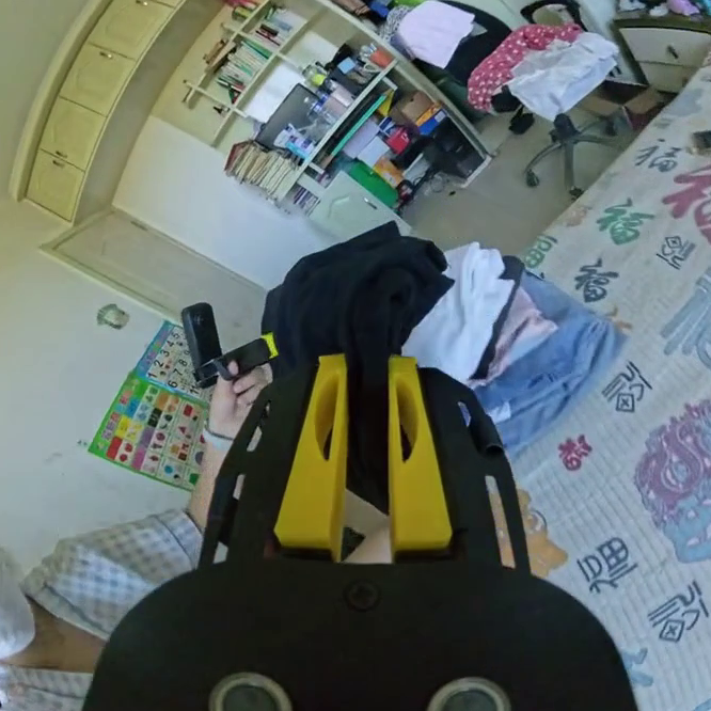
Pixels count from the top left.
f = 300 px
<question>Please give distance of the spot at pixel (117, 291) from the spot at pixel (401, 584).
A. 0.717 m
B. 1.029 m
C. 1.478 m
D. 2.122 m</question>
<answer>D.</answer>
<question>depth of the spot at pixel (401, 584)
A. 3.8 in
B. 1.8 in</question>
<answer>B.</answer>
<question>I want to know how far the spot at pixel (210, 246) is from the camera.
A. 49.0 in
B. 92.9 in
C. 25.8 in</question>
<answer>B.</answer>
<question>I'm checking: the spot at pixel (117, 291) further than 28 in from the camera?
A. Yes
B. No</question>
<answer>A.</answer>
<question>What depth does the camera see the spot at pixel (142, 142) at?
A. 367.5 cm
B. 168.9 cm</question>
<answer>B.</answer>
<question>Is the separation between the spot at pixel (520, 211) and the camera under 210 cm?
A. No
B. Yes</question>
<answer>B.</answer>
